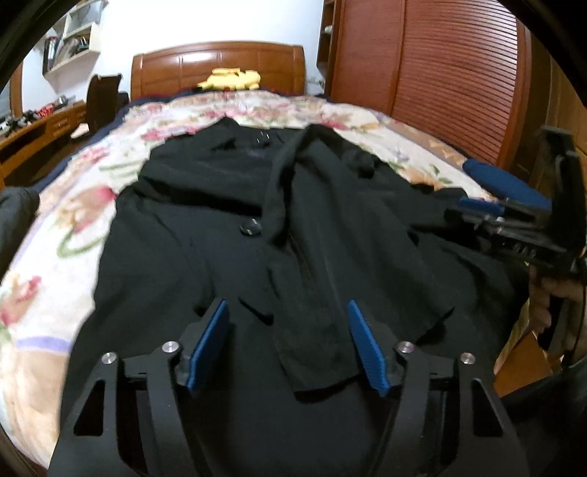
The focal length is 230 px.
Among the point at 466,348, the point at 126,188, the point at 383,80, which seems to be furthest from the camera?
the point at 383,80

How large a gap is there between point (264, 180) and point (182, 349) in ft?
0.85

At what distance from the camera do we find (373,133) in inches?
25.62

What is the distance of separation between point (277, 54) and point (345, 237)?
1.94 m

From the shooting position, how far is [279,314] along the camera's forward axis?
137mm

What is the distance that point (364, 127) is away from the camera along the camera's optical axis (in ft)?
2.29

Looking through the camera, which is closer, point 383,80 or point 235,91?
point 383,80

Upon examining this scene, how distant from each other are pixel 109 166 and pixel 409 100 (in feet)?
3.88

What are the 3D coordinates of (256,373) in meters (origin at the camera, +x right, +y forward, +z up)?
(-0.017, 0.110, -0.067)

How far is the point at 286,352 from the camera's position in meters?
0.12

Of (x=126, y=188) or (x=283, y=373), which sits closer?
(x=283, y=373)

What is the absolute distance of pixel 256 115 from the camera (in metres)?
0.77

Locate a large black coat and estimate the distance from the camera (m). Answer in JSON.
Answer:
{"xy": [294, 235], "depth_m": 0.184}

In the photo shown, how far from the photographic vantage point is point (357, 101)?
1162mm

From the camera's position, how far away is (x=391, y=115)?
37.11 inches

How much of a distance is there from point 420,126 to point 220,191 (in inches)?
39.40

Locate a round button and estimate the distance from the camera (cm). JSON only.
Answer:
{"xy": [250, 228], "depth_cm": 21.1}

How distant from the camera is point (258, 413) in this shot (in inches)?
3.63

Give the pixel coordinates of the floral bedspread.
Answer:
(55, 264)

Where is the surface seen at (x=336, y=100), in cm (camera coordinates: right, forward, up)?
(35.1, 136.1, 106.3)
